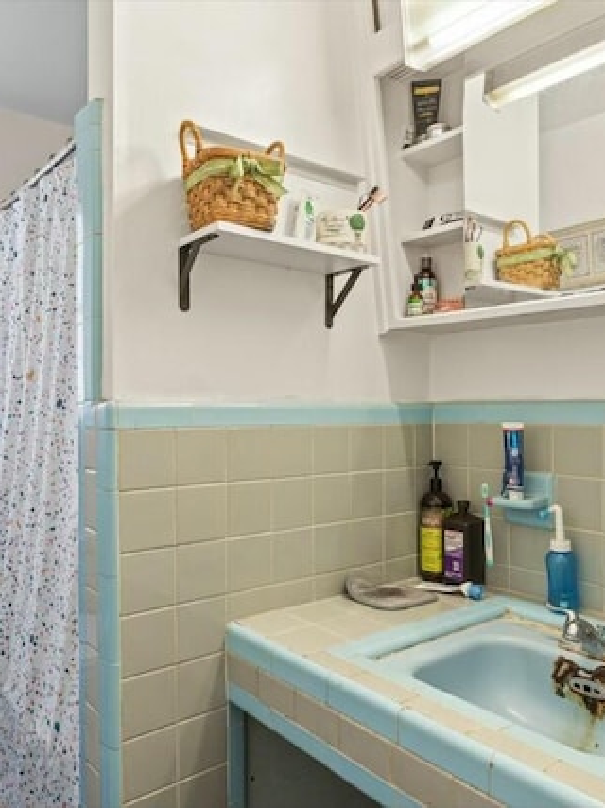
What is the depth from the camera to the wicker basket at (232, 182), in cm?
119.0
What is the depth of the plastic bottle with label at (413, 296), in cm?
157.6
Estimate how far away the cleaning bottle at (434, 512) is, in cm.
158.5
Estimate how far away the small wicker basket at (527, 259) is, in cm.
136.6
